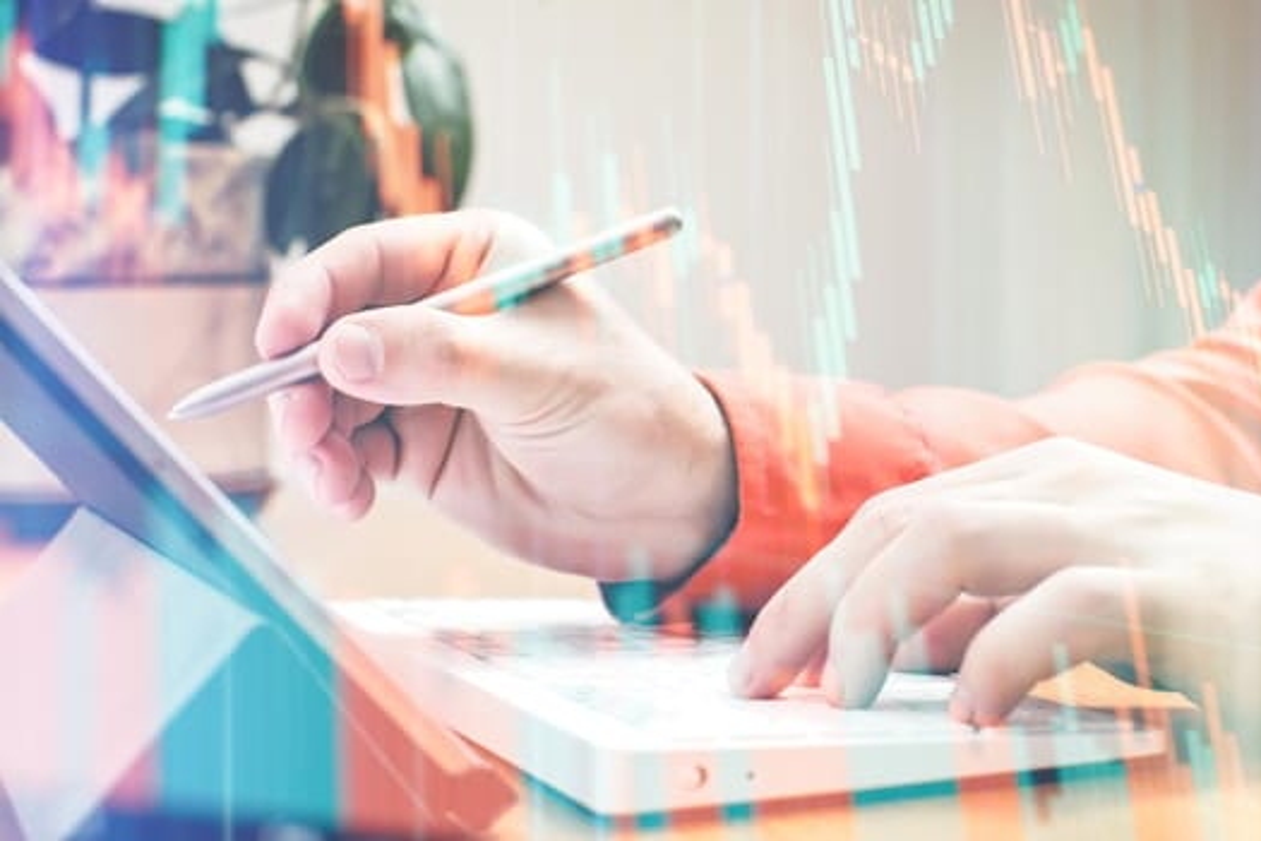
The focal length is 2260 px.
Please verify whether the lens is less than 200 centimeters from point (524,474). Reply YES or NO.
YES

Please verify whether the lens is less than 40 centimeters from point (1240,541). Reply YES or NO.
NO

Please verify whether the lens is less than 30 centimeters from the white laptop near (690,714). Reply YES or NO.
NO

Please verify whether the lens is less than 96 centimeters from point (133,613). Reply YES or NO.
YES

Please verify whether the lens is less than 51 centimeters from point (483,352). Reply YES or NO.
NO

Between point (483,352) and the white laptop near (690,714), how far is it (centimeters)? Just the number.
22.5

